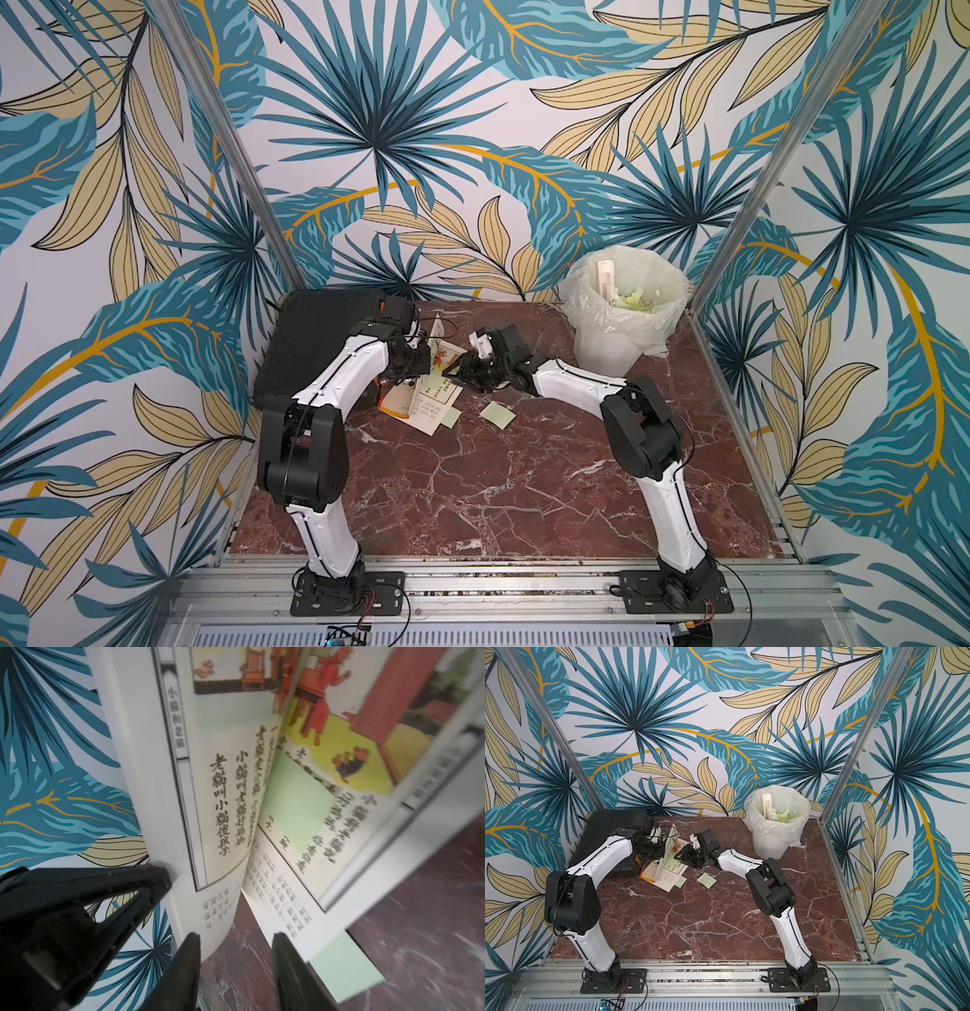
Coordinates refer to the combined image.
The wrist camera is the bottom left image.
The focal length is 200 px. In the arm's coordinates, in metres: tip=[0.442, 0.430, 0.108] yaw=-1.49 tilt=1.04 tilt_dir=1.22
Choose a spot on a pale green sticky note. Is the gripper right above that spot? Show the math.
Pale green sticky note: at (295, 804)
Where the gripper would land: (344, 896)
Gap right in the image ≈ -0.044 m
Gap up in the image ≈ 0.059 m
Image right, in the arm's axes = (cos(yaw), sin(yaw)) = (cos(-1.49), sin(-1.49)) = (0.081, -0.997)
Image up, in the arm's axes = (-sin(yaw), cos(yaw)) = (0.997, 0.081)
Move = gap right × image right + gap up × image up = -0.044 × (0.081, -0.997) + 0.059 × (0.997, 0.081) = (0.055, 0.049) m
Goal = tip + move = (0.442, 0.430) + (0.055, 0.049) = (0.497, 0.479) m
Distance to move = √(0.055² + 0.049²) = 0.074 m
Lined up (within 0.02 m)? 0.074 ≥ 0.02, so no
